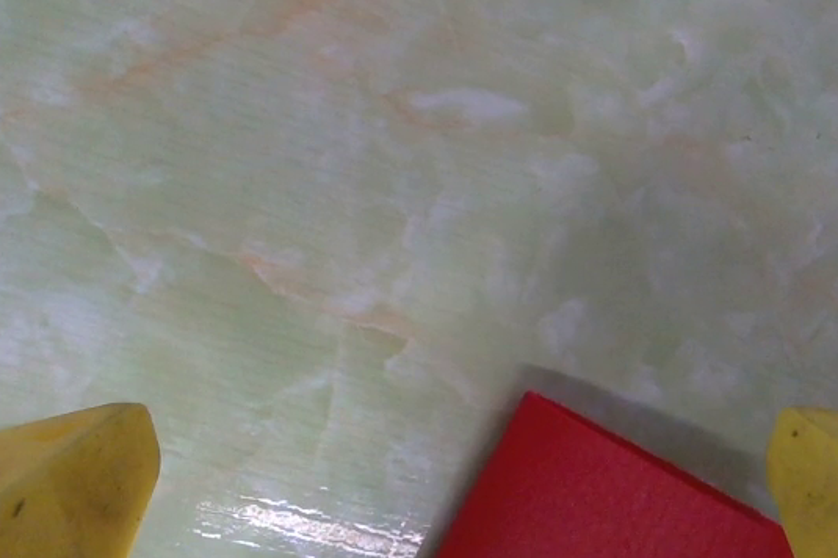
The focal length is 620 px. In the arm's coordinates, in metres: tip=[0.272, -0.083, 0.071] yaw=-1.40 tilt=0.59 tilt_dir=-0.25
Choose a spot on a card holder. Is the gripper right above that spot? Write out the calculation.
Card holder: pixel (610, 505)
Going straight down, the gripper lands at: (398, 330)
Gap right in the picture ≈ 0.052 m
Gap up in the picture ≈ -0.042 m
Picture right, in the arm's axes = (cos(yaw), sin(yaw)) = (cos(-1.40), sin(-1.40)) = (0.170, -0.985)
Picture up, in the arm's axes = (-sin(yaw), cos(yaw)) = (0.985, 0.170)
Move = gap right × picture right + gap up × picture up = 0.052 × (0.170, -0.985) + (-0.042) × (0.985, 0.170) = (-0.033, -0.058) m
Goal = tip + move = (0.272, -0.083) + (-0.033, -0.058) = (0.239, -0.141) m
Distance to move = √((-0.033)² + (-0.058)²) = 0.067 m
Lined up (within 0.02 m)? 0.067 ≥ 0.02, so no
